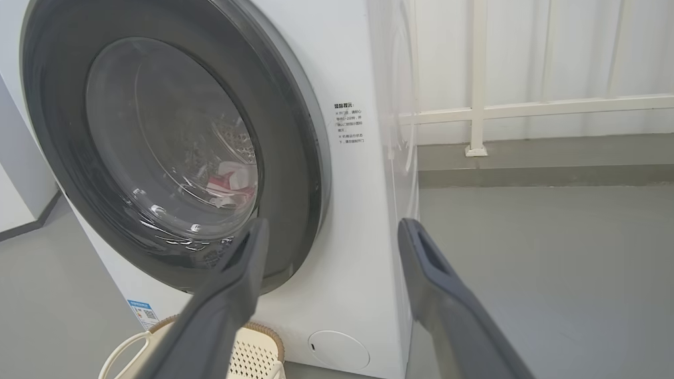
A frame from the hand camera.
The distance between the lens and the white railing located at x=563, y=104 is 36.9 inches.
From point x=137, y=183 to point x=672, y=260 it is 41.1 inches.
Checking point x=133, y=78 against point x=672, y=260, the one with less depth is point x=133, y=78.
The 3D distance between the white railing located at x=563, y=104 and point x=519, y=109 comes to 4.6 inches.
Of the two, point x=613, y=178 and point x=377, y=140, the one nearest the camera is point x=377, y=140.
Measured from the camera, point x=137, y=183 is 19.7 inches away.
